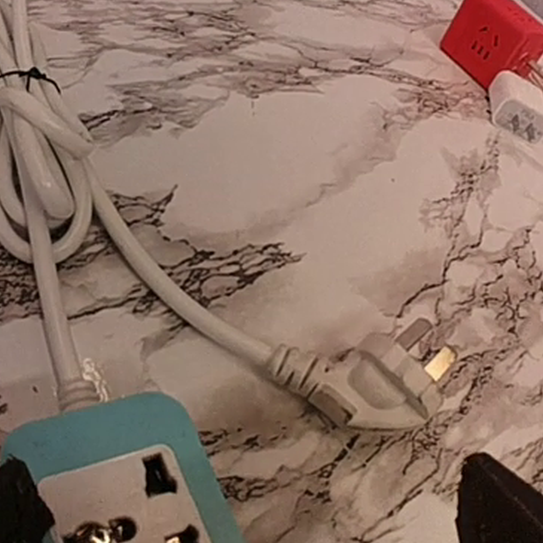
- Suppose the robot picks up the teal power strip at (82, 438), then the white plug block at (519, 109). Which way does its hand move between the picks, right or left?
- right
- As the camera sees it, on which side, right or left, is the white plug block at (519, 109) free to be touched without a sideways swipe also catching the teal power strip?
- right
